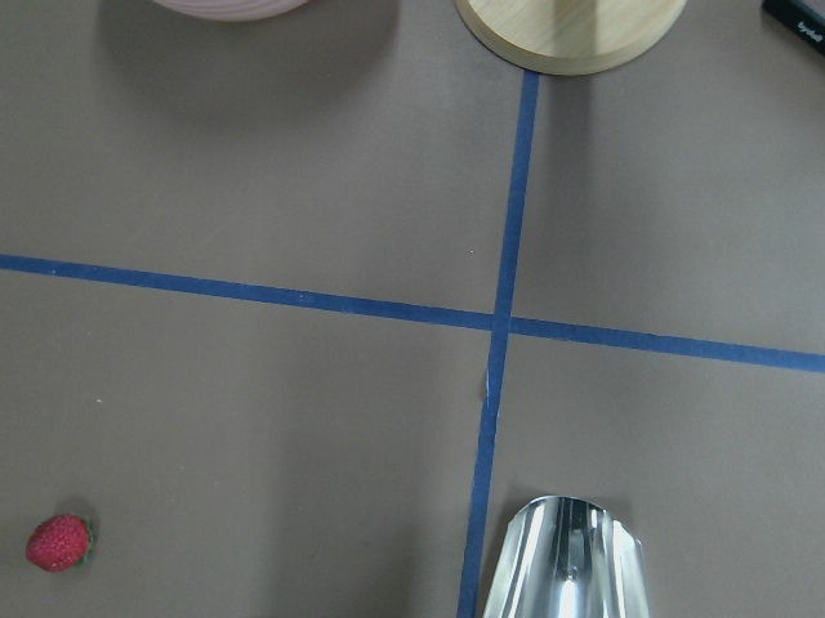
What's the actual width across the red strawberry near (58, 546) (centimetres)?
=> ~3.2 cm
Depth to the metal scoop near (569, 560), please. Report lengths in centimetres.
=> ~32.0 cm
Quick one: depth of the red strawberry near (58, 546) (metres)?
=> ~0.339 m
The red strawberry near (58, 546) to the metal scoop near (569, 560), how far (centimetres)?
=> ~28.6 cm
